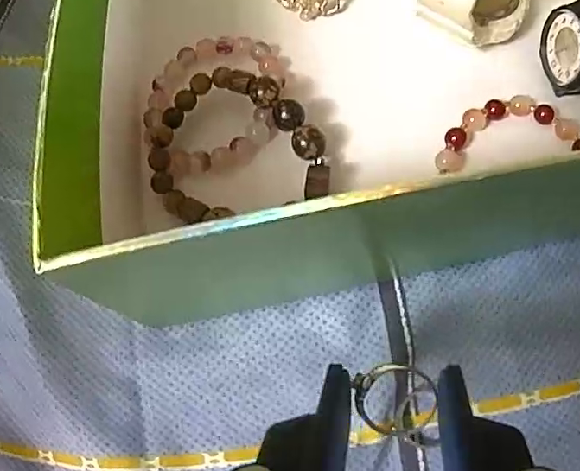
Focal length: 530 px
The z-distance from the camera to the surface at (143, 99) is 19.4 centimeters.
The distance separating the surface at (247, 417) and the surface at (444, 265) is roughly 7.8 centimeters.
From where the picture was taken, the surface at (247, 417) is about 15.7 centimeters away.
Comparing how far the surface at (343, 187) and the surface at (570, 443) are from the camera, the farther is the surface at (343, 187).
Of the surface at (98, 155) and the surface at (185, 258), the camera is closer to the surface at (185, 258).
By my estimate, the surface at (444, 265) is 16.3 centimeters from the camera.
